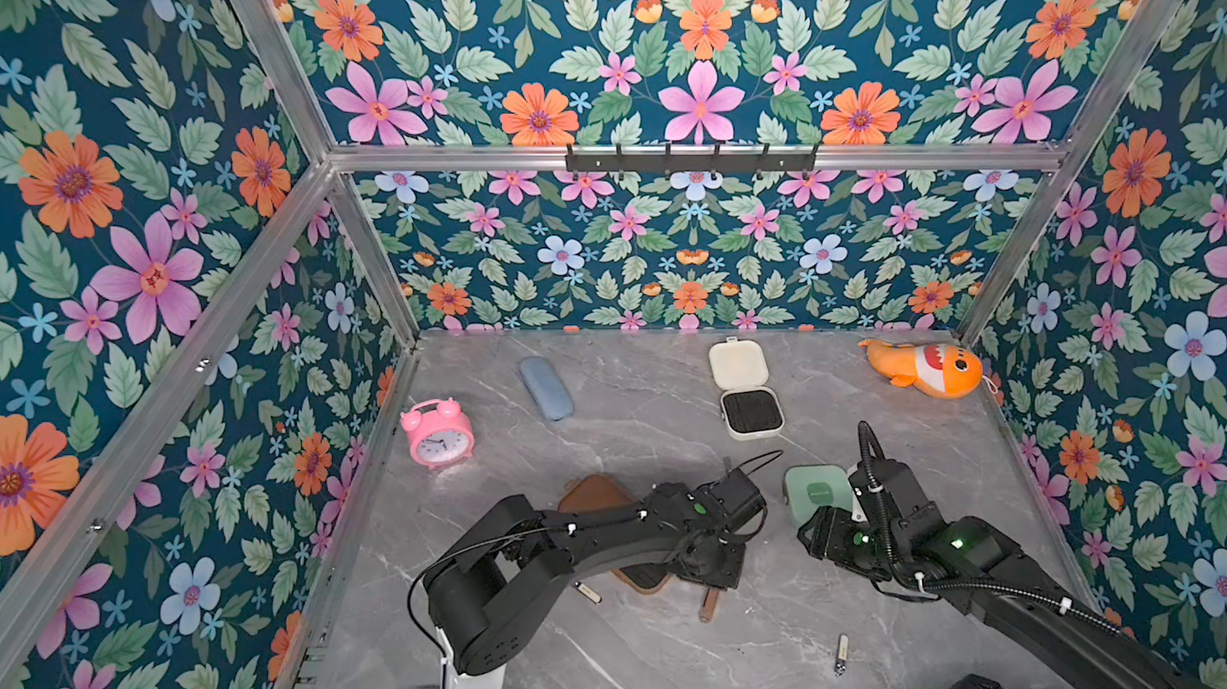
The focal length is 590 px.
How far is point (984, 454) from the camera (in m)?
1.045
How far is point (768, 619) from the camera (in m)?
0.863
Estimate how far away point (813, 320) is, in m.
1.251
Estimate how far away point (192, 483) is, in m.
0.715
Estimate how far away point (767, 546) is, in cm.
93.9
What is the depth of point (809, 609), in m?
0.874
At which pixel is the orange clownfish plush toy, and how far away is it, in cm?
(937, 370), 105.5 cm
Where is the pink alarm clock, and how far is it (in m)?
(439, 434), 0.985 m
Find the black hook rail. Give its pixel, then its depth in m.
(620, 163), 0.938 m
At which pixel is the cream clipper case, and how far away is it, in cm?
(751, 409), 109.8 cm
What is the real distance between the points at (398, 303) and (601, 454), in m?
0.526
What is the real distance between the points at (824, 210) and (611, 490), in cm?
61.9
